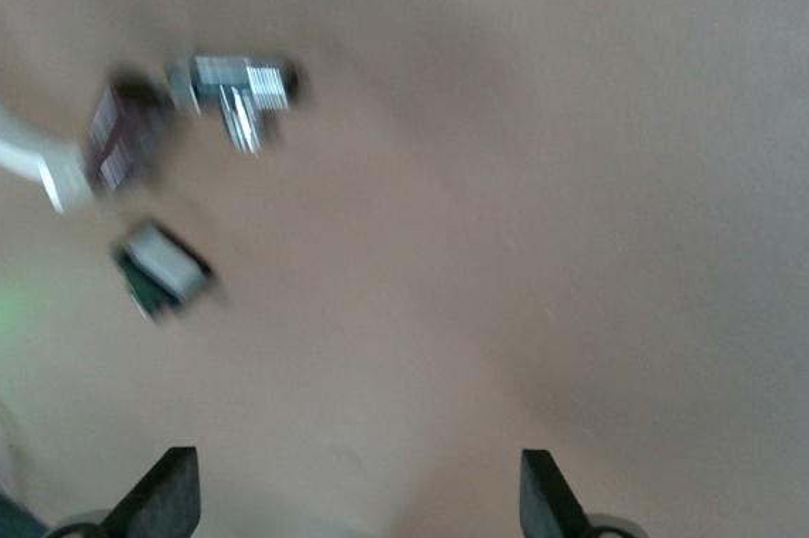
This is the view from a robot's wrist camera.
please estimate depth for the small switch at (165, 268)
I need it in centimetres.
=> Looks like 32.0 centimetres.
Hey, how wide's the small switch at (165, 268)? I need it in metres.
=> Approximately 0.056 metres.
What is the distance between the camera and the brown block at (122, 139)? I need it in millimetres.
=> Roughly 270 millimetres from the viewpoint.
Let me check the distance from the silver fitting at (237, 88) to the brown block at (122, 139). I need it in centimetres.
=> Around 7.3 centimetres.
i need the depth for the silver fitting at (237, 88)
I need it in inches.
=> Roughly 9.5 inches from the viewpoint.
